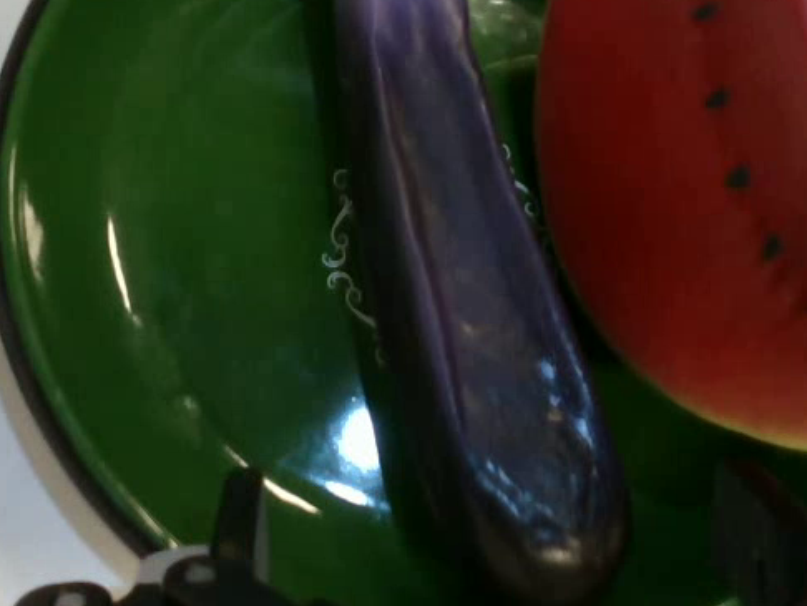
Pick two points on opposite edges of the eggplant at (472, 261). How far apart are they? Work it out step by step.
Actual span ≈ 4.0 cm
Edges: (372, 293), (537, 241)
Span in pixels = √((537 - 372)² + (293 - 241)²) = 173 px
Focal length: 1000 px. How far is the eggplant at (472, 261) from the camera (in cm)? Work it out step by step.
Depth = focal length · actual span / span in pixels = 1000 · 4.0 / 173 = 23.1 cm
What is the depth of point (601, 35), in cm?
23.5
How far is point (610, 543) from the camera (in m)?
0.213
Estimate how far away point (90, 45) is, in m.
0.246
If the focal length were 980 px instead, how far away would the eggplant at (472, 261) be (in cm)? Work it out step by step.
Depth = focal length · actual span / span in pixels = 980 · 4.0 / 173 = 22.7 cm
